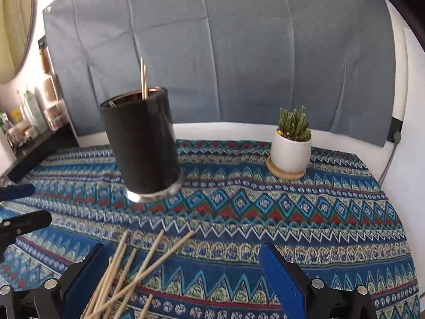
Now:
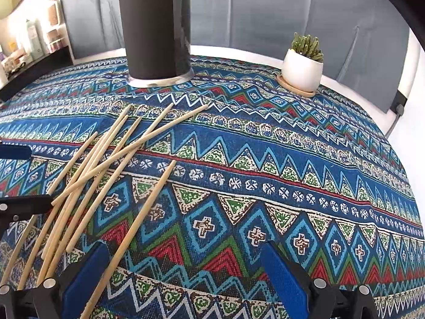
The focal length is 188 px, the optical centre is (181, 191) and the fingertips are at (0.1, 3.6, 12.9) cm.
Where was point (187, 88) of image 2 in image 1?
[177, 205]
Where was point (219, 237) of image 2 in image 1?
out of view
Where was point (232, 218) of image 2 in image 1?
out of view
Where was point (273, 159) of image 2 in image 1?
[246, 286]
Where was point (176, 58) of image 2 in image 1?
[163, 174]
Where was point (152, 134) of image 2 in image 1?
[147, 273]
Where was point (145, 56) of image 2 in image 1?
[135, 175]
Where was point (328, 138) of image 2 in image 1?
[311, 237]
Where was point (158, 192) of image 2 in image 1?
out of view
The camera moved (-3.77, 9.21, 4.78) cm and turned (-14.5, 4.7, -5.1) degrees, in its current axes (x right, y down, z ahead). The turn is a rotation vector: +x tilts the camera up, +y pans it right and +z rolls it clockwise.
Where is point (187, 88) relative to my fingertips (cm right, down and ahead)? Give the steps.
Same point in image 1: (177, 205)
Lens distortion: too large to triangulate
Estimated depth ~ 24.0 cm
Right of the camera ~ 0.8 cm
Down from the camera ~ -14.7 cm
From the fingertips = (right, down, depth) - fingertips = (0.8, -14.7, 24.0) - (0.1, 3.6, 12.9) = (0.7, -18.3, 11.1) cm
Would closing now pinch that exact spot? no
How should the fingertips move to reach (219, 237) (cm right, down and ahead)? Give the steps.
Same point in image 1: out of view, so can't triangulate
Estimated depth ~ 12.0 cm
Right of the camera = (x - centre x) * depth / focal length = (219 - 181) * 12.0 / 188 = 2.4 cm
Down from the camera = (y - centre y) * depth / focal length = (237 - 191) * 12.0 / 188 = 2.9 cm
From the fingertips = (right, down, depth) - fingertips = (2.4, 2.9, 12.0) - (0.1, 3.6, 12.9) = (2.3, -0.7, -0.9) cm
Would closing now pinch that exact spot? maybe
